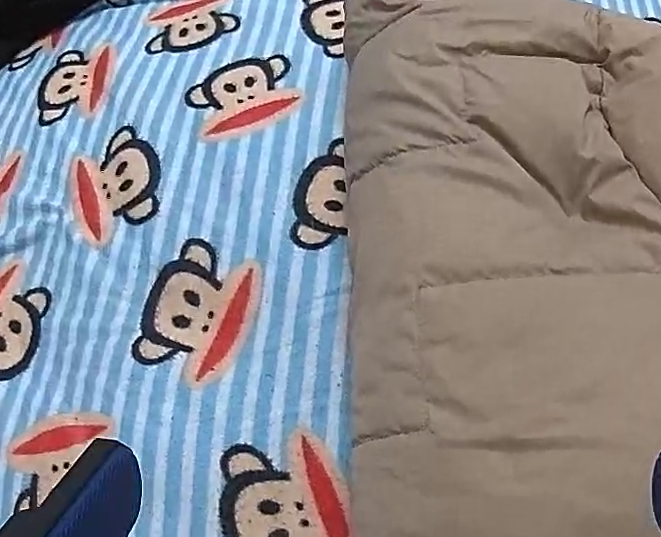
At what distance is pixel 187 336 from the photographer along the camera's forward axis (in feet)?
1.141

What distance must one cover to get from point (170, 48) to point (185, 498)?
0.332 meters

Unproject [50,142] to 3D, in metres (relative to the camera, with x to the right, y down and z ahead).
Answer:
(-0.207, -0.091, 0.414)

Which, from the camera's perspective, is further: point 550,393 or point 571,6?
point 571,6

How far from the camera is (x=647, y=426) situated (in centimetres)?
19.5

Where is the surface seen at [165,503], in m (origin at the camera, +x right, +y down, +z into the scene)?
(-0.088, 0.121, 0.298)

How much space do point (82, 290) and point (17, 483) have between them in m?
0.124

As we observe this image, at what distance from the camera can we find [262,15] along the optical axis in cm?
46.5

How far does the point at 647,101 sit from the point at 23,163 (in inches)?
16.03

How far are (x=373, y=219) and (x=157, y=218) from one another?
0.524 feet

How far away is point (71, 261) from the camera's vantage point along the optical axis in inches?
14.58

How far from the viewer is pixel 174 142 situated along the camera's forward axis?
0.401 metres

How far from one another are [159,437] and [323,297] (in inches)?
4.68

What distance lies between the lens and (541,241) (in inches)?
9.66

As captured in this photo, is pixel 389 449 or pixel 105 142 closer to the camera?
pixel 389 449

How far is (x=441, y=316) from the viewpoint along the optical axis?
9.38 inches

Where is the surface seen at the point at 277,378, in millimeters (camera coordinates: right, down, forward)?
(-29, 59, 327)

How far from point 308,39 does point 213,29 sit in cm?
8.0

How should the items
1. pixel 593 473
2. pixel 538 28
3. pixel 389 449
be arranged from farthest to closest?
pixel 538 28
pixel 389 449
pixel 593 473

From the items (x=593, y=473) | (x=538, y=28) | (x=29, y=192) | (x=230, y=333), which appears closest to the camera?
(x=593, y=473)

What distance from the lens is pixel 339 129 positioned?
0.402 m

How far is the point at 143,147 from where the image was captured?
1.310 ft
